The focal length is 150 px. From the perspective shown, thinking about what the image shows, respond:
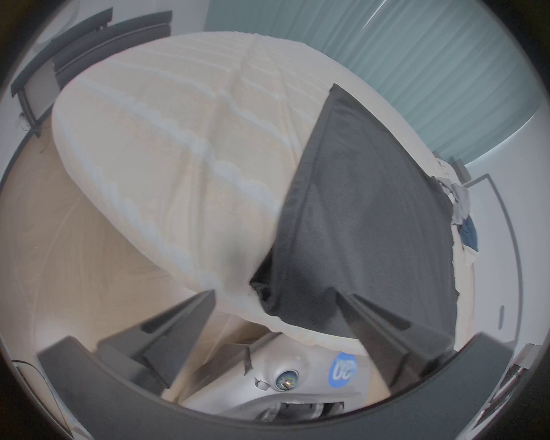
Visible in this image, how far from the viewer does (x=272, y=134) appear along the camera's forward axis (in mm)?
140

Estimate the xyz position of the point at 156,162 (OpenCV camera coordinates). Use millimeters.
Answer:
(-88, -44, 90)

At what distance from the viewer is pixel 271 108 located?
0.516ft

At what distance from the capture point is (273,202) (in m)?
0.11

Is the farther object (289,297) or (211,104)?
(211,104)

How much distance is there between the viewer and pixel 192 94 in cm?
12.3

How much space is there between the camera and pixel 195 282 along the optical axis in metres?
0.09

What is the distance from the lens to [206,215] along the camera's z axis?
0.307 ft

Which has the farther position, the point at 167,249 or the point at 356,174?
the point at 356,174

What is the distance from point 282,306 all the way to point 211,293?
53 millimetres

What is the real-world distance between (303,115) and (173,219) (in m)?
0.20

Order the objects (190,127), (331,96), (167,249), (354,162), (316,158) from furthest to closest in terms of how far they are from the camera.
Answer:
(331,96)
(354,162)
(316,158)
(190,127)
(167,249)

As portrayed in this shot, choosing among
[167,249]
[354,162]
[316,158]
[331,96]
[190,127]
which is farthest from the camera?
[331,96]

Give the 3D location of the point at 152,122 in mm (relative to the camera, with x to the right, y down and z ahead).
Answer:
(-112, -90, 96)

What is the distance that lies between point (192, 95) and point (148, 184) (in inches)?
4.82

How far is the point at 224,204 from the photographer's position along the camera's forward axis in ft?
0.33

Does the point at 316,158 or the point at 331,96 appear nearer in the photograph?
the point at 316,158

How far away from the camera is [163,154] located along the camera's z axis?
0.09m

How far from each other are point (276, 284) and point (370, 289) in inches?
3.87

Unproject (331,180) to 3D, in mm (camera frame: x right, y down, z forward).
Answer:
(58, -40, 140)

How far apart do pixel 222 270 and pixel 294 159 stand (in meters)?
0.12

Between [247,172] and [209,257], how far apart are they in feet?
0.23

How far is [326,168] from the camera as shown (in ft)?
0.47
